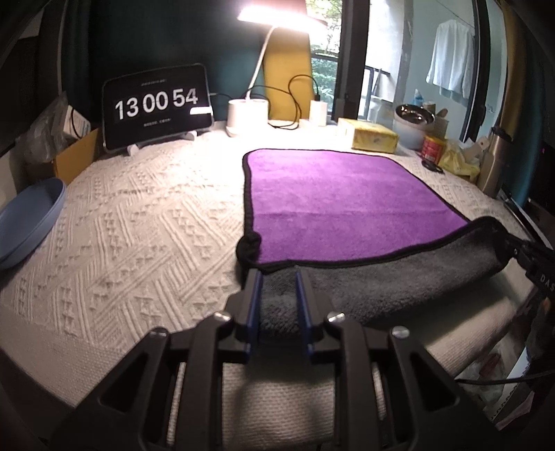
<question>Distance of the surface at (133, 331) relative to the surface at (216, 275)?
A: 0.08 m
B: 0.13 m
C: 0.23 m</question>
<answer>A</answer>
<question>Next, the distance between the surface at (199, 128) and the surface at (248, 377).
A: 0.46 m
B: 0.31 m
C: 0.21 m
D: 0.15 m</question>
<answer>A</answer>
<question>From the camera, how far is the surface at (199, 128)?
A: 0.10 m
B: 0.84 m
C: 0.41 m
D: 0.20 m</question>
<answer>C</answer>
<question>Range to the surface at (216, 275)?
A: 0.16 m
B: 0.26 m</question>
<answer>A</answer>
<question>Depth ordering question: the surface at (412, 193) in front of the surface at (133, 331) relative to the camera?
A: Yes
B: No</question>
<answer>B</answer>
